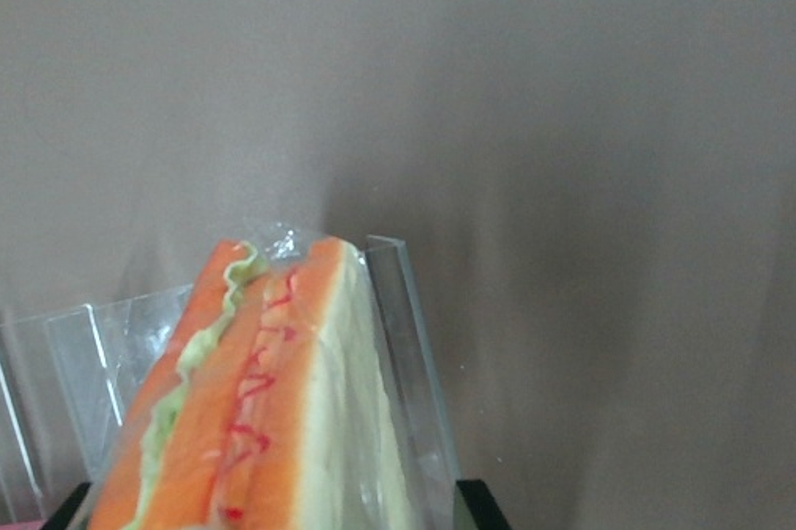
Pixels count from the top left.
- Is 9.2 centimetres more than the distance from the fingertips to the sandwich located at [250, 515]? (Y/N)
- Y
